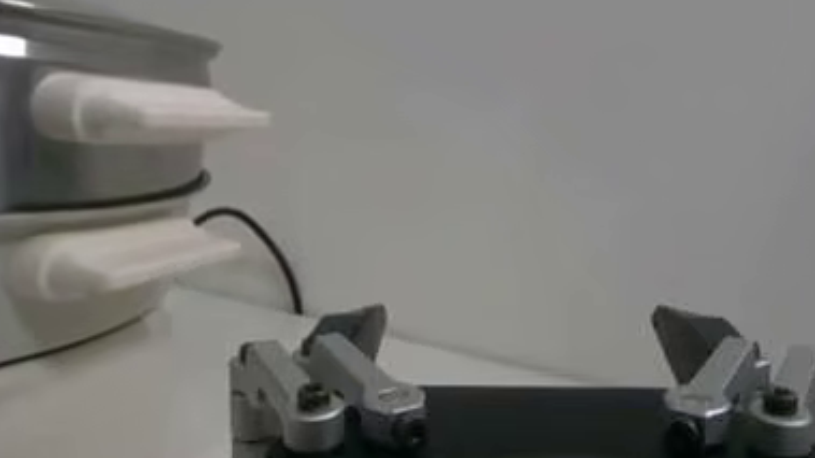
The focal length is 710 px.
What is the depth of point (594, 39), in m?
0.54
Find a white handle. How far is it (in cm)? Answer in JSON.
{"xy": [97, 110], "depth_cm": 23.7}
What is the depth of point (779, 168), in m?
0.51
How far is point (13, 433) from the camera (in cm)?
25.3
